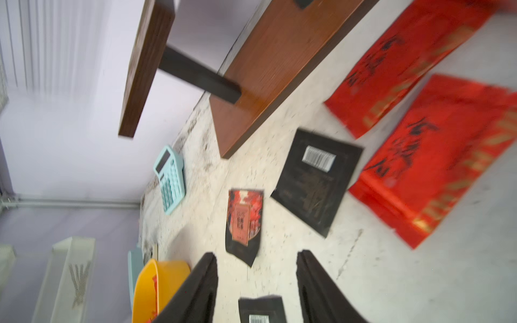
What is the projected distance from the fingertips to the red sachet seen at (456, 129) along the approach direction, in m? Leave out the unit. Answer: 0.051
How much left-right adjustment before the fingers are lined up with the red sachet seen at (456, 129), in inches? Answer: 5.1 right
